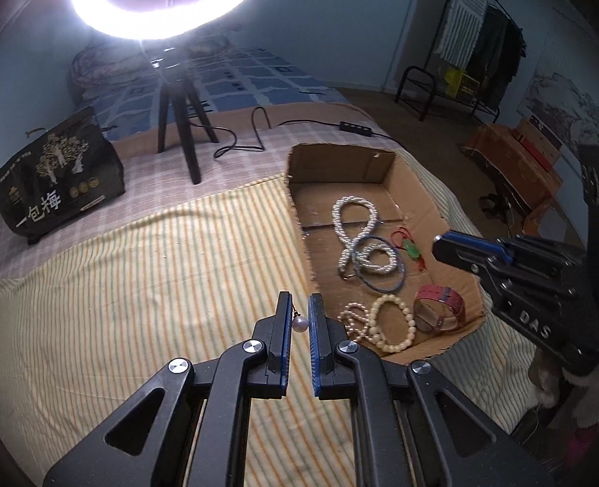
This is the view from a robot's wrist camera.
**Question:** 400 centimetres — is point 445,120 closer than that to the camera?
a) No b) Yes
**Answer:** b

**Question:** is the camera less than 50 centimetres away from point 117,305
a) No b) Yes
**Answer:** b

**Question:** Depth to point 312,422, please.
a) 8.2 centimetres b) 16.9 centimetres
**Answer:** b

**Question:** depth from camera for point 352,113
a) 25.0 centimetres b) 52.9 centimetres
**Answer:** b

